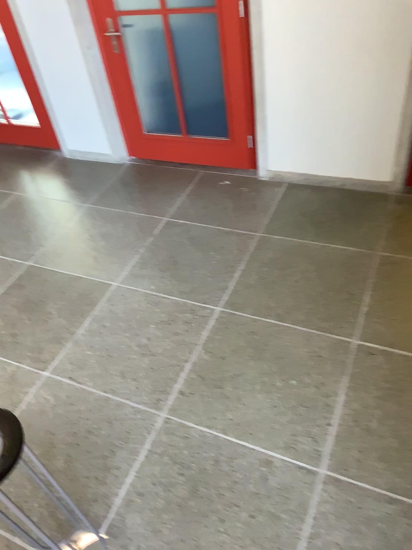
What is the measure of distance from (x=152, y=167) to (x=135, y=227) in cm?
79

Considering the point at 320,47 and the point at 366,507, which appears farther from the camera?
the point at 320,47

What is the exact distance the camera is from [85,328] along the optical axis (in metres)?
2.54

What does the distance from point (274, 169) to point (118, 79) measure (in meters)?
1.35

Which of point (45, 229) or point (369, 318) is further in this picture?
point (45, 229)

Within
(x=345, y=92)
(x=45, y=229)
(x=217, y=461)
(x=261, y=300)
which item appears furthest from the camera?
(x=45, y=229)

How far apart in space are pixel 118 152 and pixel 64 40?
90cm

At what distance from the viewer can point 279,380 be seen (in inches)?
84.4

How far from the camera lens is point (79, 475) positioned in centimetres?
192

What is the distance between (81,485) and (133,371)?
0.57 meters

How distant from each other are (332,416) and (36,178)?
3.13 metres

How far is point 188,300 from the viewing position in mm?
2598

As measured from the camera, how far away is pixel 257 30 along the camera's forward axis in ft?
9.04

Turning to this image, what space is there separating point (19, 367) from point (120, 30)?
238 cm

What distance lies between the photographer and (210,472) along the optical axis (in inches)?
73.3

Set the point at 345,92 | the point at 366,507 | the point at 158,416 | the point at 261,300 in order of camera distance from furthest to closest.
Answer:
the point at 345,92 → the point at 261,300 → the point at 158,416 → the point at 366,507

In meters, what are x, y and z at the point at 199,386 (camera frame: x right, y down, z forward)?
(-0.03, 0.56, 2.17)

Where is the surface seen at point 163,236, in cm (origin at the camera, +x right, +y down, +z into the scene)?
(-28, -22, 306)

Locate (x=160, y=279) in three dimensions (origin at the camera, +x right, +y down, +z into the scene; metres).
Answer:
(-0.27, 0.06, 2.76)

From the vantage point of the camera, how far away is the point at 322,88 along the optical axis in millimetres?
2816

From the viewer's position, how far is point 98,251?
3043mm

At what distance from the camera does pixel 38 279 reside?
9.57ft

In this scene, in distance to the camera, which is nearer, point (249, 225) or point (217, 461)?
point (217, 461)
